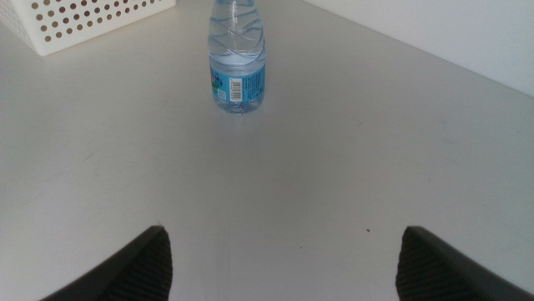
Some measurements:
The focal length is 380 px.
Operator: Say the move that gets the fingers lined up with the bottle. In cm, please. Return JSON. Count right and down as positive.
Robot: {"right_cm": -3.9, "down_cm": -4.5}
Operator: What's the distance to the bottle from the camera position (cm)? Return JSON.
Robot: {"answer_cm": 40.0}
